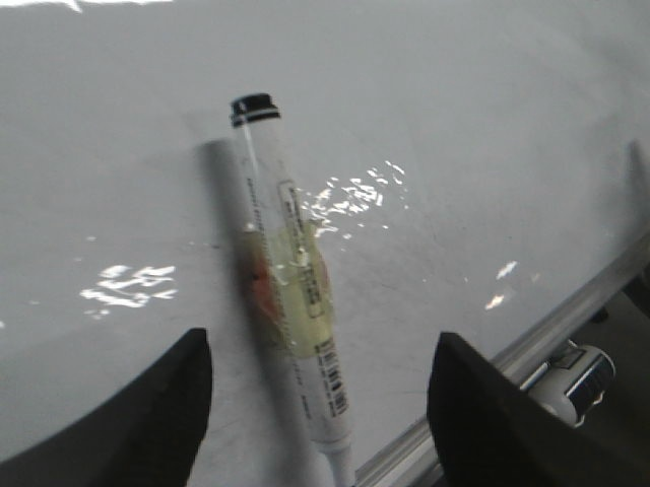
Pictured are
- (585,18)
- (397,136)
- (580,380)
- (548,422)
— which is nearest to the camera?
(548,422)

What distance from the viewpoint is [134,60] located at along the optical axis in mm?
155

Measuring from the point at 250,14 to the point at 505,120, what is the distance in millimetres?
169

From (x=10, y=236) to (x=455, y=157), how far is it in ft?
0.643

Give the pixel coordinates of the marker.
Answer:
(293, 294)

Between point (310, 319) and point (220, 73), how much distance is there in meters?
0.089

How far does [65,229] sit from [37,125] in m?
0.029

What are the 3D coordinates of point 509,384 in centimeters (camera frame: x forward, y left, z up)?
(9.1, -3.3, -2.9)

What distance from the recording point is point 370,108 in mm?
219

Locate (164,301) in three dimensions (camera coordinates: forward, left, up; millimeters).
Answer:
(152, 49, -24)

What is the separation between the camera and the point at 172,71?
0.163 m

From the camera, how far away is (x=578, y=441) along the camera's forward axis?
0.073 meters

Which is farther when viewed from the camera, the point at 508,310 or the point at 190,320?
the point at 508,310

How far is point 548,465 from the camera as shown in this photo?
67 millimetres

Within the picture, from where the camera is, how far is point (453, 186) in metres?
0.252

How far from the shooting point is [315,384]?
15.9 cm

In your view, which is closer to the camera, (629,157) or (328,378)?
(328,378)

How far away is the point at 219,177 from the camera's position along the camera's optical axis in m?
0.169
